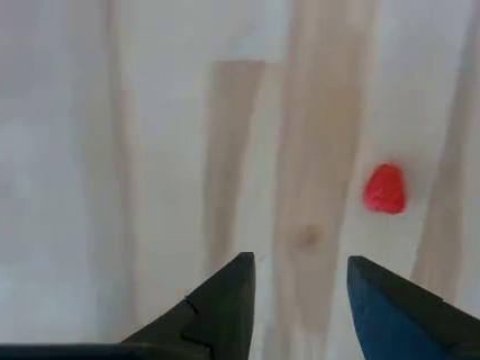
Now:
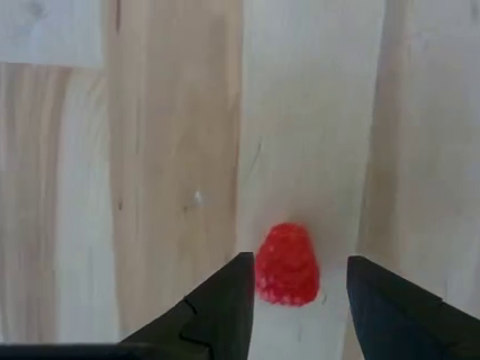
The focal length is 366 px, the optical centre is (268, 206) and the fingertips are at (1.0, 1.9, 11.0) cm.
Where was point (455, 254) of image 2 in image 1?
out of view
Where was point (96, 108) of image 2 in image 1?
[276, 91]
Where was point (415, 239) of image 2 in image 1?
[474, 184]
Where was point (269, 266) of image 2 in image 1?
[375, 188]
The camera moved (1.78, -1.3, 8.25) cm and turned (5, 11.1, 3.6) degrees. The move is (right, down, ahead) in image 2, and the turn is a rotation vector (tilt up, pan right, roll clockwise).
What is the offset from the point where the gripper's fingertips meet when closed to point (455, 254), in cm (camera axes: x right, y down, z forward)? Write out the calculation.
Same point in image 1: out of view, so can't triangulate
Estimated depth ≈ 13.4 cm
Right of the camera = (x - centre x) · depth / focal length = (455 - 268) · 13.4 / 366 = 6.8 cm
Down from the camera = (y - centre y) · depth / focal length = (254 - 206) · 13.4 / 366 = 1.8 cm
Offset = (right, down, depth) - fingertips = (6.8, 1.8, 13.4) - (1.0, 1.9, 11.0) = (5.8, -0.1, 2.4) cm
Is that point where the fingertips would close? no
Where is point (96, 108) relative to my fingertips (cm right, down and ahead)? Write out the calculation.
Same point in image 1: (276, 91)
Lens distortion: small
Without the rotation = (276, 91) rotated by (-5, -11.1, -3.6) degrees = (199, 126)
Shift in x = 199 - 96 = 103 px
Pixels from centre = 199 - 268 = -69 px
Depth = (focal length · move right - pixels from centre · move ahead) / shift = (366 · 1.78 - (-69) · 8.25) / 103 = (651.48 - (-569.25)) / 103 = 1220.73 / 103 = 11.9 cm
Right of the camera = (x - centre x) · depth / focal length = (96 - 268) · 11.9 / 366 = -5.6 cm
Down from the camera = (y - centre y) · depth / focal length = (108 - 206) · 11.9 / 366 = -3.2 cm
Offset = (right, down, depth) - fingertips = (-5.6, -3.2, 11.9) - (1.0, 1.9, 11.0) = (-6.6, -5.1, 0.9) cm
Is that point where the fingertips would close? no
